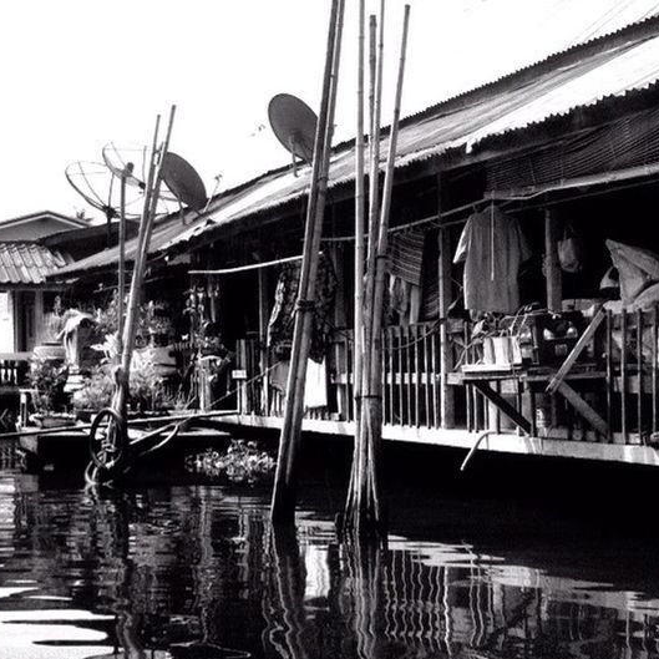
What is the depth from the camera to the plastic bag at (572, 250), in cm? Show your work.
Edges: (566, 228), (573, 274)
True size across the line of sight ≈ 35.4 cm
Size in pixels = sqrt((573 - 566)^2 + (274 - 228)^2) = 47 px
Focal length ≈ 1590 px
Depth = focal length * true size / size in pixels = 1590 * 35.4 / 47 = 1197.6 cm
